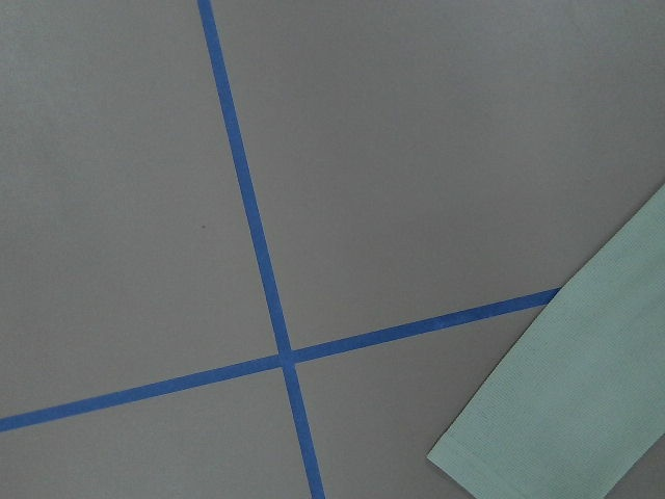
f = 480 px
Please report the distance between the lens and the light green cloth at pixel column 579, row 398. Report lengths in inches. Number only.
14
